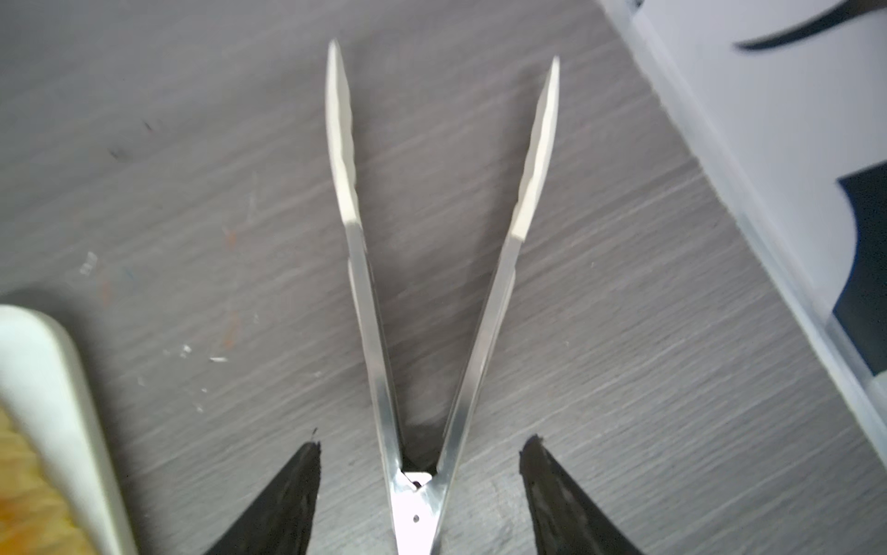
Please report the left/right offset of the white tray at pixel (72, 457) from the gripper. Probably 17 centimetres to the left.
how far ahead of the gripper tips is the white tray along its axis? Roughly 4 centimetres ahead of the tips.
